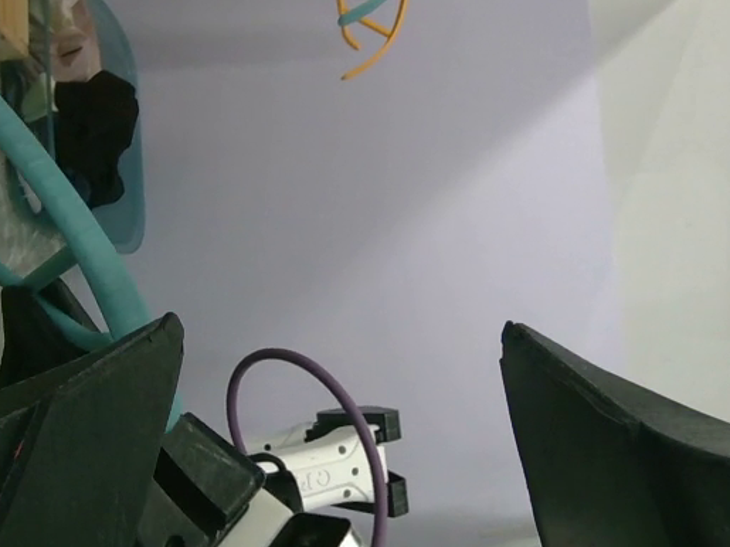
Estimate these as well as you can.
Input: I'd like the distance from the camera to point [703, 367]. (Unit: inches) Answer in JSON.
Output: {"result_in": 40.6}
Input: Is point [411, 383] in front of point [118, 330], as seen from the camera? Answer in JSON.
Output: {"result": false}
Input: Tell me how far into the scene point [634, 241] sits, measured from the camera. (Unit: inches) Answer in JSON.
Output: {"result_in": 40.1}
Input: Pick the nearer of point [393, 479] and point [87, 328]. Answer in JSON.
Output: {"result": "point [87, 328]"}
Input: What distance separates point [668, 50] from the camera (inches)? Answer in JSON.
Output: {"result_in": 40.6}
